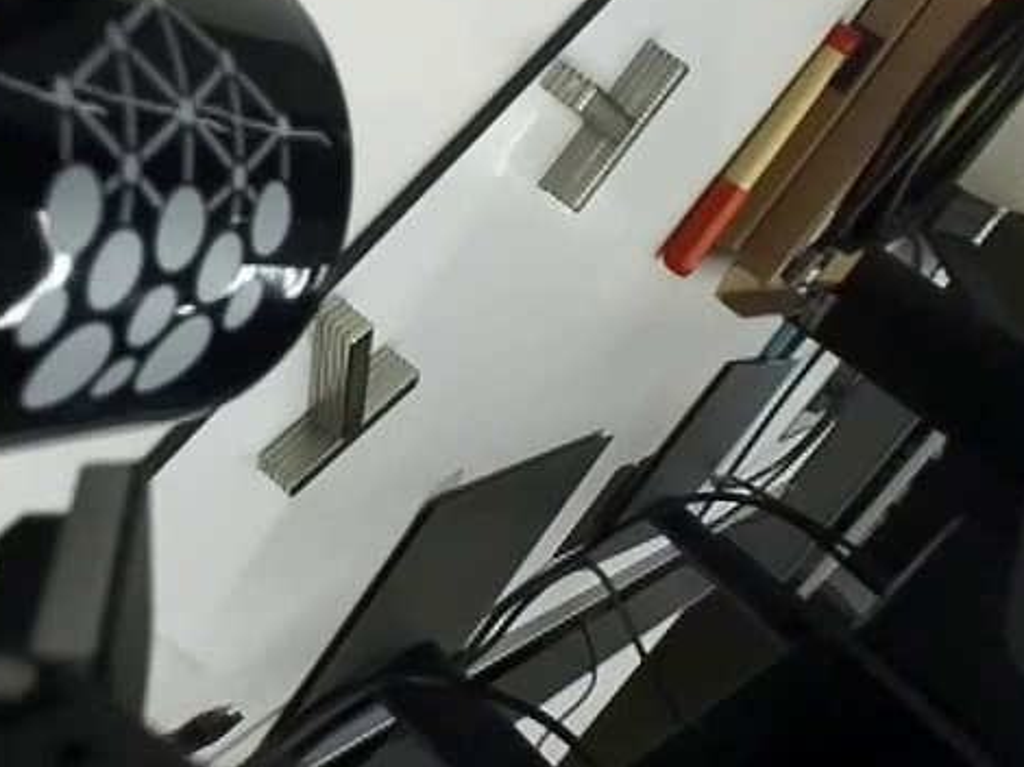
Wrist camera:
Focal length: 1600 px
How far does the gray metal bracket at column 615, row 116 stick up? 1.8 centimetres
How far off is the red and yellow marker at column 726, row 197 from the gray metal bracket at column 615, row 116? 26.2 centimetres
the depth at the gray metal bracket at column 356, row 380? 49.2 centimetres
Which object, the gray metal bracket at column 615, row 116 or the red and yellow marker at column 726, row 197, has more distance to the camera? the red and yellow marker
